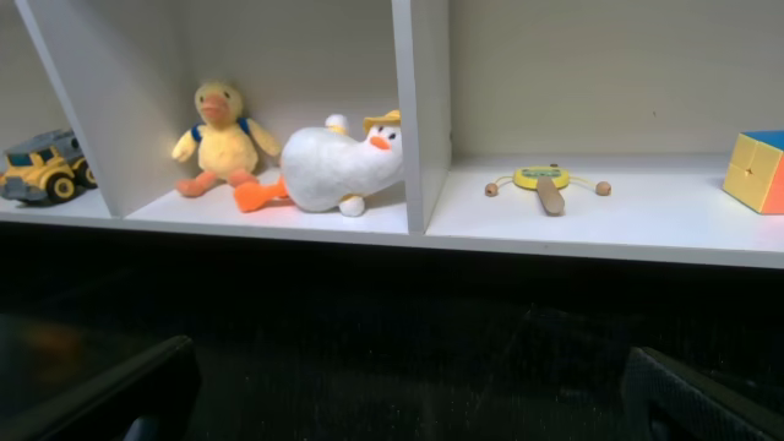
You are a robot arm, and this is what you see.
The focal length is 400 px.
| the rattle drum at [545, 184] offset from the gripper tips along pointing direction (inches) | 10.4 |
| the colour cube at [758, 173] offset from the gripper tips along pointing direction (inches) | 8.6 |
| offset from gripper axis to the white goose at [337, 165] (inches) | left: 2.0; down: 1.8 |
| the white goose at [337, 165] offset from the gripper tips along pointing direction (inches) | 9.9 |
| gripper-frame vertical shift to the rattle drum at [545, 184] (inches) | down: 2.6 |
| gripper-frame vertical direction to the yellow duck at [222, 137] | down |
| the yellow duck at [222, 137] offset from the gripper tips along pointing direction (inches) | 14.4 |
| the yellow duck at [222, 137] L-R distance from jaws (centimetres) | left: 19.6 |
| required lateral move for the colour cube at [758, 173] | right |
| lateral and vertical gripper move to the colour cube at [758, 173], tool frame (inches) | right: 11.0; down: 1.4 |
